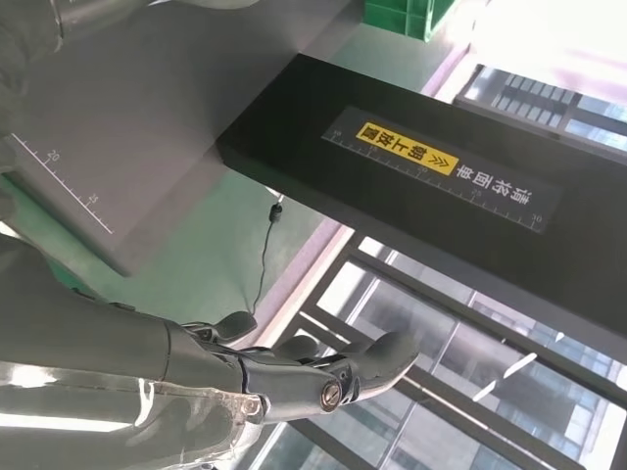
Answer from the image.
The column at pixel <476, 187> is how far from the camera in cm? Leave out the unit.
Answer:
29.6
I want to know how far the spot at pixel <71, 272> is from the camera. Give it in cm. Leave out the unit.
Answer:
30.4
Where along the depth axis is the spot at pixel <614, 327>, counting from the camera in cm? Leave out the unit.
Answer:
24.1
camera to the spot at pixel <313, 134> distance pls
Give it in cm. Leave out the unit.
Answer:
34.6
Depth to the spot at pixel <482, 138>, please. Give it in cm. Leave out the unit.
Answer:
31.2
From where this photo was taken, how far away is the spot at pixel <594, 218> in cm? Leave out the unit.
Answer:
26.9
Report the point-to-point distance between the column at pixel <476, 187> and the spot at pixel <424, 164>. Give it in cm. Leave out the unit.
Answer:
4.1
